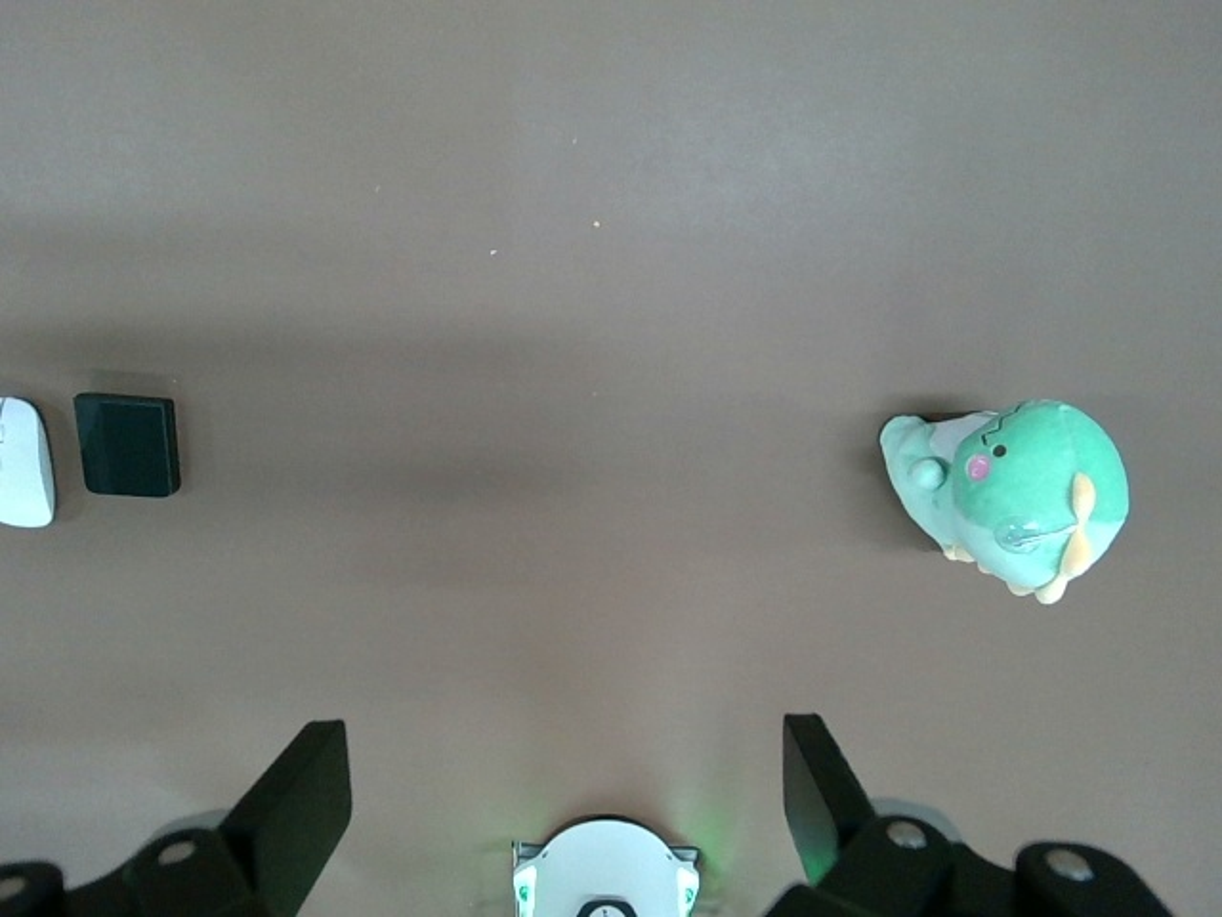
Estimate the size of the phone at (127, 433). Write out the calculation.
Real span ≈ 8.4 cm
Opposite edges: (127, 396), (127, 495)
Span in pixels = 495 - 396 = 99 px
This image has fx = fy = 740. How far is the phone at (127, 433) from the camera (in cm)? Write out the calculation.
Depth = focal length * real span / span in pixels = 740 * 8.4 / 99 = 62.8 cm
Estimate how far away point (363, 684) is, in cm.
68.7
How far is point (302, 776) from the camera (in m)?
0.127
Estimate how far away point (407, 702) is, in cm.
69.3
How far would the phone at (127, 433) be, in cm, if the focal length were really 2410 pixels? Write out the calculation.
Depth = focal length * real span / span in pixels = 2410 * 8.4 / 99 = 204.5 cm
